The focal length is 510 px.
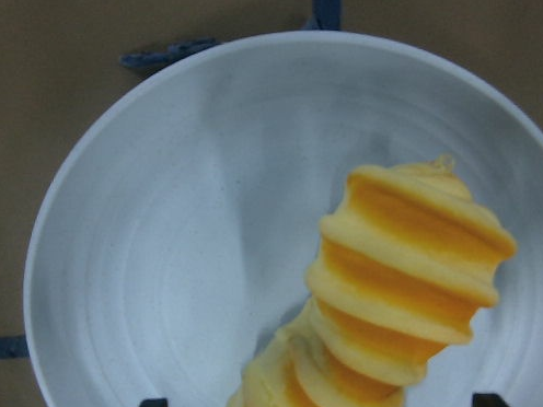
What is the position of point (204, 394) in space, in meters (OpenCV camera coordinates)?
(-0.028, 0.079, 0.207)

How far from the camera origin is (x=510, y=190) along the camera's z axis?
6.96 inches

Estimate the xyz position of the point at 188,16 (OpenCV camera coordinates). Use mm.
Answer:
(-29, -66, 182)

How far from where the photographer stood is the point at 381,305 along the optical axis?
0.147 m

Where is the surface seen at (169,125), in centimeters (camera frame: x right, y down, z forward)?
(-3.5, -2.6, 17.4)

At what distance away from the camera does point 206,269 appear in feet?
0.649

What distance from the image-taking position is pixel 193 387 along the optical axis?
0.207 meters

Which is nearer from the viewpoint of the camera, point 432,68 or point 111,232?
point 432,68

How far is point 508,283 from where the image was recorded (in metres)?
0.194

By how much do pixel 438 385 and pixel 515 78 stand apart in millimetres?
124

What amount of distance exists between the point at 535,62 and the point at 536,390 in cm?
12.0

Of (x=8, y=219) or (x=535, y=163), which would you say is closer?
(x=535, y=163)

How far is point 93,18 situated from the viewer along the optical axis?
0.184 meters

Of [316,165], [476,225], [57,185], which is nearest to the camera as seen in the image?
[476,225]

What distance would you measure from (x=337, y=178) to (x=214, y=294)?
0.067m

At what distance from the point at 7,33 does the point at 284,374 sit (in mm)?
156

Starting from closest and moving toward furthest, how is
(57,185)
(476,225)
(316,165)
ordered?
(476,225), (57,185), (316,165)

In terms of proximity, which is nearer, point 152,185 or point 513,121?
point 513,121

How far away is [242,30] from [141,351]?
130 mm

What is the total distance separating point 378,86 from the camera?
0.566ft

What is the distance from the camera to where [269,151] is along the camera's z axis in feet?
0.612

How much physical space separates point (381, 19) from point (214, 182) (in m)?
0.083

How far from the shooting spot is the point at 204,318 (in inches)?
7.95
